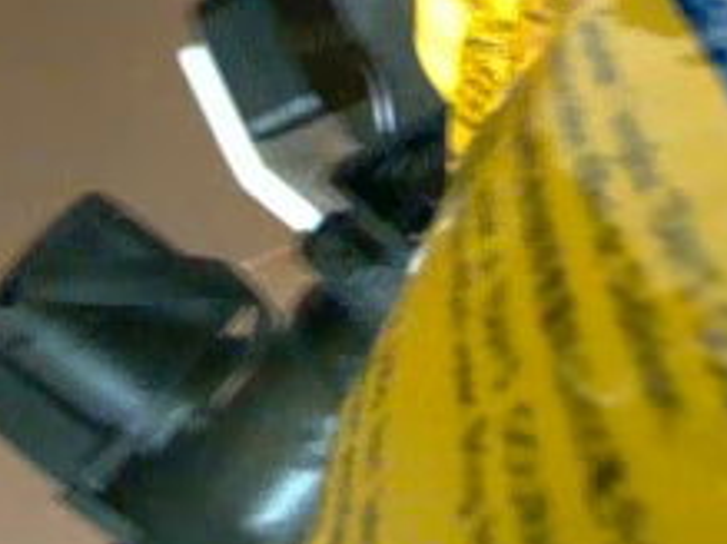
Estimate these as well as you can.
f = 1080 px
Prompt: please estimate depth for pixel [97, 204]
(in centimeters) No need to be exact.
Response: Approximately 34cm

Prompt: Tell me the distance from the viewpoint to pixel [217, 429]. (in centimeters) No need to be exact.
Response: Approximately 33cm

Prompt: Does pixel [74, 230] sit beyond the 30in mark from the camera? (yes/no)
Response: No

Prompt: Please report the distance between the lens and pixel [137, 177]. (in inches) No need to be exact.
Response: Approximately 32in

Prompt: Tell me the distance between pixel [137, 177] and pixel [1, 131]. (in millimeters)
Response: Approximately 104mm

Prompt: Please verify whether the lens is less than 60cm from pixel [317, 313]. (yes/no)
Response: Yes

